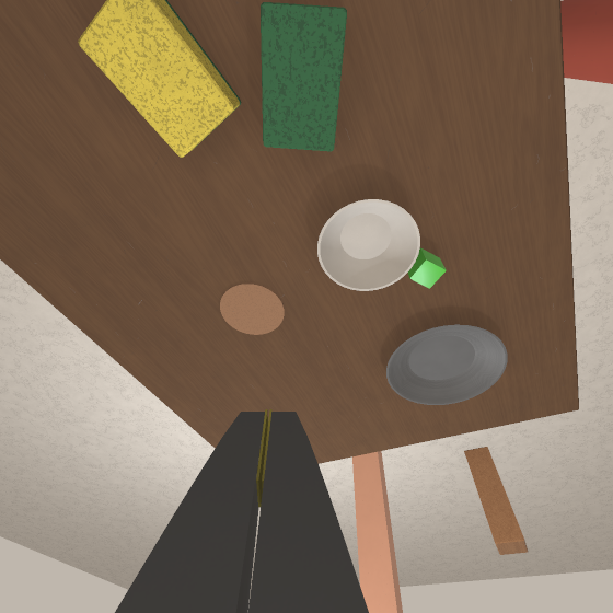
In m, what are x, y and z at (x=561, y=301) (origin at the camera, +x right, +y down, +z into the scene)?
(0.341, -0.007, 0.461)

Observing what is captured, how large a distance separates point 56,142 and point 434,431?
0.71 meters

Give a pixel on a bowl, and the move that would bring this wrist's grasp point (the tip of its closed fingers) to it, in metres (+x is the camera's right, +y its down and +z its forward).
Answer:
[368, 244], offset (0.087, -0.113, 0.309)

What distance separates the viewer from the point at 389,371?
524 mm

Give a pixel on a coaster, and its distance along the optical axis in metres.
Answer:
(252, 308), 0.488 metres

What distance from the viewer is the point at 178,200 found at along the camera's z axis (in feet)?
1.32

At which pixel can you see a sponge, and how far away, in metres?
[301,73], 0.295 metres

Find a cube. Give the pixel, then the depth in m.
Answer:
(426,268), 0.407 m

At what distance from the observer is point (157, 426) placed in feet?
7.00

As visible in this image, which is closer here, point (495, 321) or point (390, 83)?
point (390, 83)

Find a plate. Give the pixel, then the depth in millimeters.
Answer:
(447, 365), 537 millimeters

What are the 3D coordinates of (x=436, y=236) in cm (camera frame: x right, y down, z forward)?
(15.6, -8.4, 41.4)

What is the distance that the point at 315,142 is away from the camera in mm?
327

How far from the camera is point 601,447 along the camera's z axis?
6.684ft

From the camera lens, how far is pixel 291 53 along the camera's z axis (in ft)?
0.94

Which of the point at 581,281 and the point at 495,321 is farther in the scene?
the point at 581,281

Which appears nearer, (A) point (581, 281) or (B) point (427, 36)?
(B) point (427, 36)

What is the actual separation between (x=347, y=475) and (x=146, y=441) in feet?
4.49

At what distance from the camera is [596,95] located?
99.9 cm

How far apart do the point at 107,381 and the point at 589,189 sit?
2315mm

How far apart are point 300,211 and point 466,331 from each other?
283 millimetres

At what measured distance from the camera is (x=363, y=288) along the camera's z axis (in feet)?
1.39
